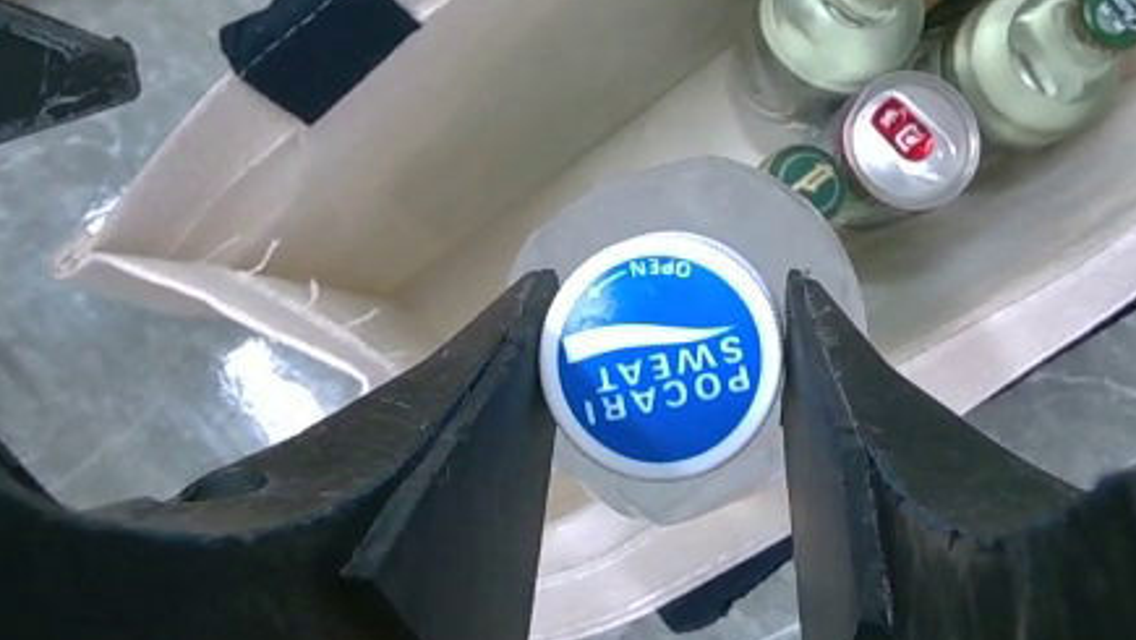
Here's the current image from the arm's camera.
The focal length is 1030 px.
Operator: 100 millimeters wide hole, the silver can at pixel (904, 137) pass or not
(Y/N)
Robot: Y
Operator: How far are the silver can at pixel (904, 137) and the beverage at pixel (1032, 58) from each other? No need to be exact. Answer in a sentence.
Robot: Going straight from the silver can at pixel (904, 137) to the beverage at pixel (1032, 58) covers 61 millimeters.
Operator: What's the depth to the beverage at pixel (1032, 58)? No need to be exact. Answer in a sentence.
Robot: Seen from the camera, the beverage at pixel (1032, 58) lies at a depth of 390 millimeters.
